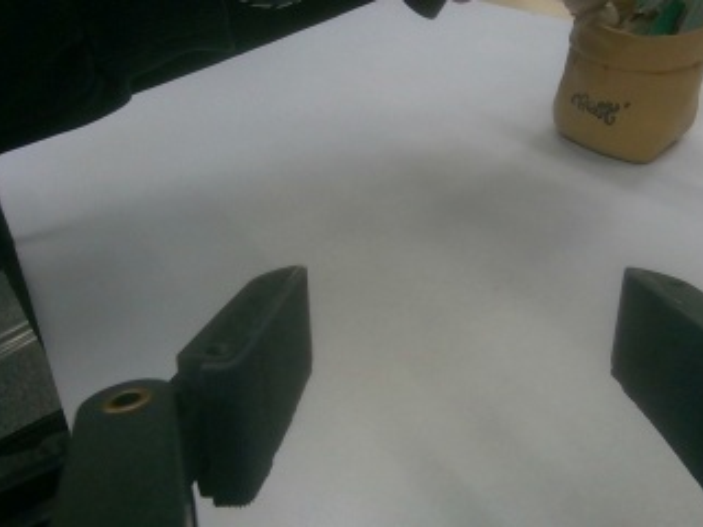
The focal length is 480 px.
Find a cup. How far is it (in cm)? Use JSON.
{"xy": [633, 104], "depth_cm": 26.7}
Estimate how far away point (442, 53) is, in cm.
44.6
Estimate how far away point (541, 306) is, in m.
0.224
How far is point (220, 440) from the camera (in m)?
0.068
